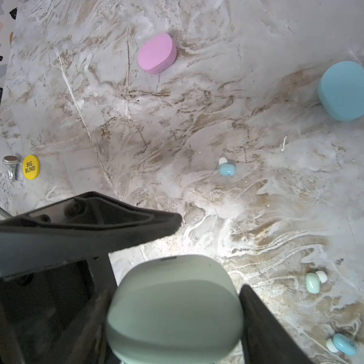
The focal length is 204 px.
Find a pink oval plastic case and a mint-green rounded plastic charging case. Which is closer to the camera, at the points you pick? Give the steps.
Pink oval plastic case: pixel (157, 53), depth ~ 30.1 cm
Mint-green rounded plastic charging case: pixel (172, 308), depth ~ 8.1 cm
Comparison: 8.1 < 30.1
Closer: mint-green rounded plastic charging case
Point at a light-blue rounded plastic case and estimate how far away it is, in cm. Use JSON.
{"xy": [347, 91], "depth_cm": 21.6}
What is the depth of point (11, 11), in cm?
50.7
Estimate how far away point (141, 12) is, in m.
0.34
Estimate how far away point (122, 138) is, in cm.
35.7
